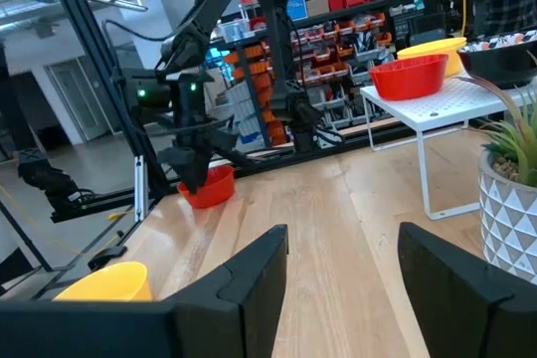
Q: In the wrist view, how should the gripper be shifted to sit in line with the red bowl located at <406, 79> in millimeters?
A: right by 129, then up by 30
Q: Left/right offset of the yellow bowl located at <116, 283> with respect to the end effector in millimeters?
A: left by 261
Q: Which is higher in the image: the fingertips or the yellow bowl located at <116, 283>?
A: The fingertips.
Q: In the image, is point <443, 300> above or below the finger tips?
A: Below.
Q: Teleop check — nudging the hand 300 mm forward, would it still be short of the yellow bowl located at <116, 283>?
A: Nope.
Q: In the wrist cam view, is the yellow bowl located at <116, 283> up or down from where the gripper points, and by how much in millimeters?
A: down by 215
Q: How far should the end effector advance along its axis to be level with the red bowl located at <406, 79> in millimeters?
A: 394
